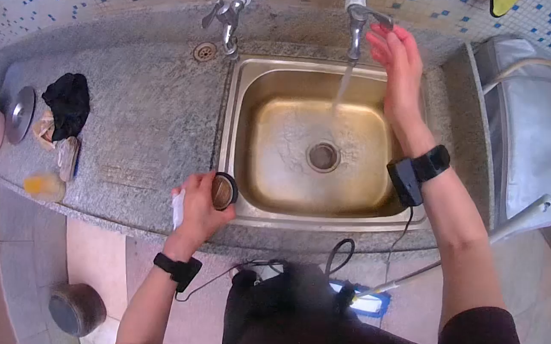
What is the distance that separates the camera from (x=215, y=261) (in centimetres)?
144.4

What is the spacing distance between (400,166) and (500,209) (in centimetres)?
43.6

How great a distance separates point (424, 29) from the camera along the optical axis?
0.537m

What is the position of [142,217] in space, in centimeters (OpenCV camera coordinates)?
(-35.9, 13.2, 64.2)

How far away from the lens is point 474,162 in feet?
1.766

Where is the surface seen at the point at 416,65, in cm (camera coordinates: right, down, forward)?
(19.6, -14.5, 30.6)

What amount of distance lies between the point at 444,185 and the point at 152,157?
672 millimetres

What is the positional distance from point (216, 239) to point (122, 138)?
40.4 centimetres

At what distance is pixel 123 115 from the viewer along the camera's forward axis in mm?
691

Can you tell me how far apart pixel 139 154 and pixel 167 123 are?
120 mm

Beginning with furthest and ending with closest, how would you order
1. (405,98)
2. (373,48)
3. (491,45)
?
(491,45) → (373,48) → (405,98)

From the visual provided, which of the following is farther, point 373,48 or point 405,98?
point 373,48

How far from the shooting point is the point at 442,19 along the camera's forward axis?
0.494m

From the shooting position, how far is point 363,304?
1.335m

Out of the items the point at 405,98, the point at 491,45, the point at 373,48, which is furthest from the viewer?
the point at 491,45

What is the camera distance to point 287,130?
858 mm

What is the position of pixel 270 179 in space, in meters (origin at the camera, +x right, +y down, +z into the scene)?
(-0.015, 0.025, 0.819)

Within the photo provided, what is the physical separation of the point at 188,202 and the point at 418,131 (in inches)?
14.95

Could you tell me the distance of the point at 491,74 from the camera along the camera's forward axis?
0.485 meters

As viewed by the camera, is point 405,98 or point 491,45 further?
point 491,45

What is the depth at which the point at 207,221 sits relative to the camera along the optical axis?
1.411ft

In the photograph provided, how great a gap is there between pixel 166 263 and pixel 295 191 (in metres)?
0.523
